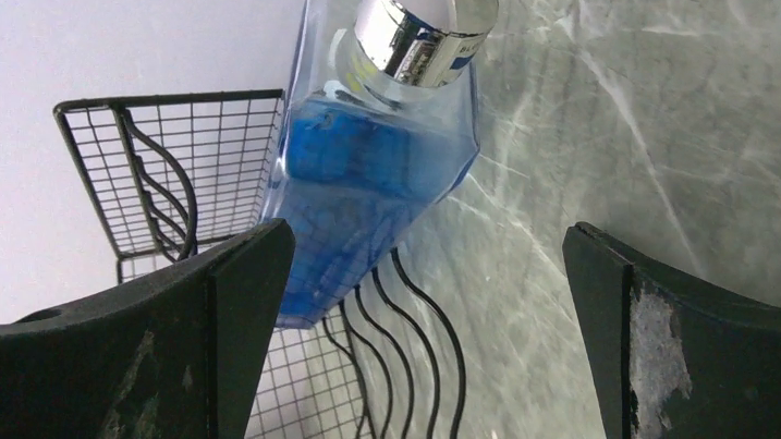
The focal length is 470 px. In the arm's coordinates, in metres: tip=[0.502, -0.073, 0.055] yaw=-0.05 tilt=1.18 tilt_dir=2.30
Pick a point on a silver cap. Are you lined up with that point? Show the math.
Silver cap: at (429, 3)
Where the gripper would land if lowered straight down: (541, 216)
Offset right in the picture ~ 0.022 m (as if seen from straight overhead; perspective puts the point's pixel left of the landing spot)
Offset up in the picture ~ 0.065 m
Picture right, in the arm's axes = (cos(yaw), sin(yaw)) = (cos(-0.05), sin(-0.05)) = (0.999, -0.050)
Picture up, in the arm's axes = (-sin(yaw), cos(yaw)) = (0.050, 0.999)
Move = offset right * picture right + offset up * picture up = 0.022 * (0.999, -0.050) + 0.065 * (0.050, 0.999) = (0.025, 0.064) m
Goal = tip + move = (0.502, -0.073) + (0.025, 0.064) = (0.527, -0.009) m
Distance to move = sqrt(0.025**2 + 0.064**2) = 0.069 m
Lined up (within 0.02 m)? 0.069 >= 0.02, so no
